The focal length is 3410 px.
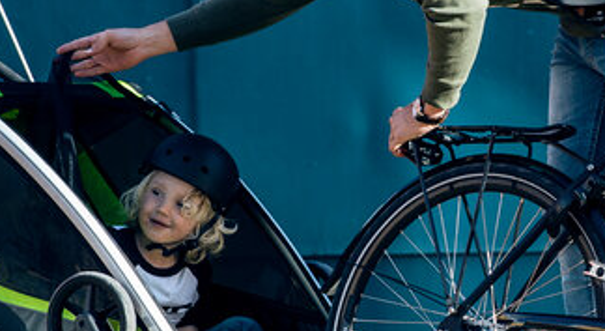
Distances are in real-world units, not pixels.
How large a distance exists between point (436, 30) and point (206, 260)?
1939 mm

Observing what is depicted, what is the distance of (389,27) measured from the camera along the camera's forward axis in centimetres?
1517

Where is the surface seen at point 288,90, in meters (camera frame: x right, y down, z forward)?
(-0.06, -0.34, 15.48)

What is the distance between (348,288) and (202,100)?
774 centimetres

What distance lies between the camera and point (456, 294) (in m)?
7.94

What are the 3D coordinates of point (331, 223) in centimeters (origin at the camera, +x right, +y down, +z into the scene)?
(13, 26, 1539)

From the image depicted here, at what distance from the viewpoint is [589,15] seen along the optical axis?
7549 millimetres

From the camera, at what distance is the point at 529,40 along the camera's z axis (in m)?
14.9

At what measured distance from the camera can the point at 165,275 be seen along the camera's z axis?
8872 millimetres

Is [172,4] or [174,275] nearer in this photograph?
[174,275]

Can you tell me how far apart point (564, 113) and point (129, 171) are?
1.59 meters

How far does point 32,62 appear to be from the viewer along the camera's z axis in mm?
16302

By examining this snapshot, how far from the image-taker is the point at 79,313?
7992mm

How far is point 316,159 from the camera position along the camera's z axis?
15.4 metres

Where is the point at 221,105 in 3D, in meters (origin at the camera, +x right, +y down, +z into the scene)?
(-0.37, -0.28, 15.68)

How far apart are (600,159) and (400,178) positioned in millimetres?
7600

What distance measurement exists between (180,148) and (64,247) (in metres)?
0.53

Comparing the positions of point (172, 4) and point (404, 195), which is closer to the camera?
point (404, 195)

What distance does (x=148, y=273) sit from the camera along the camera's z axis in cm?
884

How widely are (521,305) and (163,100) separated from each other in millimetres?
8045

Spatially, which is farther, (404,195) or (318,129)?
(318,129)
